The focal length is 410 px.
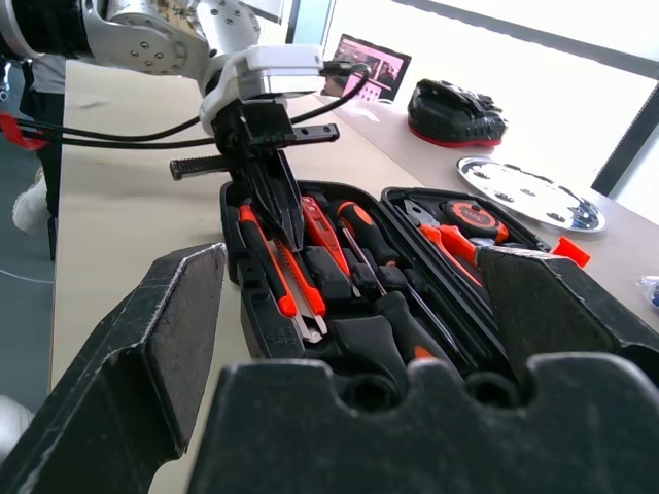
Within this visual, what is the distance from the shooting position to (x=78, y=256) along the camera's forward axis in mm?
260

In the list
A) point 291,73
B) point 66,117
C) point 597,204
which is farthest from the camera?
point 597,204

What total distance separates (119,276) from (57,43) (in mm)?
178

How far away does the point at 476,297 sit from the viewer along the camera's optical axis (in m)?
0.271

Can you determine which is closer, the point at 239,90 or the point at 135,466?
the point at 135,466

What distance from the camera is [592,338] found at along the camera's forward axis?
0.061 m

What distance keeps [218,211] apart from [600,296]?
0.301 m

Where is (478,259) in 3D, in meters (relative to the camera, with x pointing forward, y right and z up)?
(0.103, 0.039, -0.004)

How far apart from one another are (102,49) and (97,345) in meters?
0.308

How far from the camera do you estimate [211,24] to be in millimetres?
278

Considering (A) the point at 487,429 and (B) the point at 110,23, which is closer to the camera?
(A) the point at 487,429

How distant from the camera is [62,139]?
13.72 inches

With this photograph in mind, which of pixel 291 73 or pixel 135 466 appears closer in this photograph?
pixel 135 466

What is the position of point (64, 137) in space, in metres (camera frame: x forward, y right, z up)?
(0.376, -0.242, 0.100)

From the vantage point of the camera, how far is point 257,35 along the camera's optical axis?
0.935ft

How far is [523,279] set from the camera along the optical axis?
0.080 metres

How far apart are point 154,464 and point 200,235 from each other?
24.9cm

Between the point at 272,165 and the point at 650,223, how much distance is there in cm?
58.3

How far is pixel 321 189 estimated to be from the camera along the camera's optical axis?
35.7cm

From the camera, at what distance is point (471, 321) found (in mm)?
254

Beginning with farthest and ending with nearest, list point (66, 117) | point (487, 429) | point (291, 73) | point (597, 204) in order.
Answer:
1. point (597, 204)
2. point (66, 117)
3. point (291, 73)
4. point (487, 429)

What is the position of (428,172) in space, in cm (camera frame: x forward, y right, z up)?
(54.4, 14.0, 9.6)

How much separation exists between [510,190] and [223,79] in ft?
1.375
